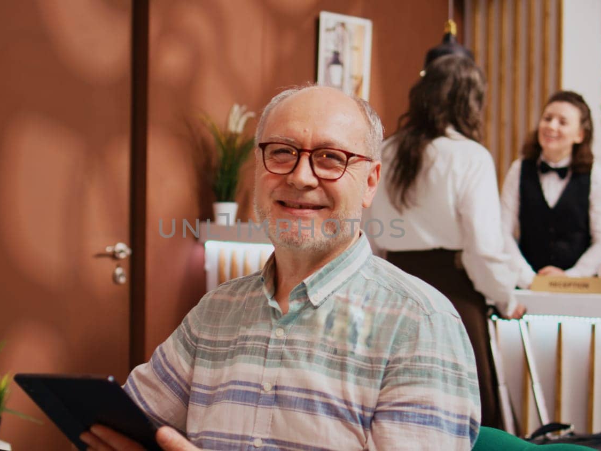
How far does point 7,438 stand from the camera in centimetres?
325

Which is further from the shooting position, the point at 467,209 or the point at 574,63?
the point at 574,63

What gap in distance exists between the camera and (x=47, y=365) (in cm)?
337

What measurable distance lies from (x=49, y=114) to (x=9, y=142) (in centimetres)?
23

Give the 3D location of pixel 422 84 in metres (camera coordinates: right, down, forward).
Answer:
(0.42, -0.48, 2.60)

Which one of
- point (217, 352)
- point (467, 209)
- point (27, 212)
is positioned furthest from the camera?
point (27, 212)

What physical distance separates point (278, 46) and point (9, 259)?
1800mm

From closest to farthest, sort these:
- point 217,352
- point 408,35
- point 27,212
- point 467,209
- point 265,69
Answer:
point 217,352 < point 467,209 < point 27,212 < point 265,69 < point 408,35

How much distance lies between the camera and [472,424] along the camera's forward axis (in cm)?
113

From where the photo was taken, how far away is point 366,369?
44.8 inches

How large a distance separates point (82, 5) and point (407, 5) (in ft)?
7.00

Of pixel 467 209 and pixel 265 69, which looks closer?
pixel 467 209

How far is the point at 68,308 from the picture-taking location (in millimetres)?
3416

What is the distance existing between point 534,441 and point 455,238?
78 cm

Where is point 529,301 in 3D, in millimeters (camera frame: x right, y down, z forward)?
(762, 251, 2543)

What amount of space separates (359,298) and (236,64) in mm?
2861

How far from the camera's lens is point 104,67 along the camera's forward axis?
11.5ft

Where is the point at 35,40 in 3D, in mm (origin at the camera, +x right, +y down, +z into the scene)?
(-1151, -802, 3265)

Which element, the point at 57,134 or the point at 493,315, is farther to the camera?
the point at 57,134

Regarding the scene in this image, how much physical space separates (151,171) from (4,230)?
72cm

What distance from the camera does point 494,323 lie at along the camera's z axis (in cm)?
267

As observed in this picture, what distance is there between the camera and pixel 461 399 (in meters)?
1.10

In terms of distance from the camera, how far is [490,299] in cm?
250
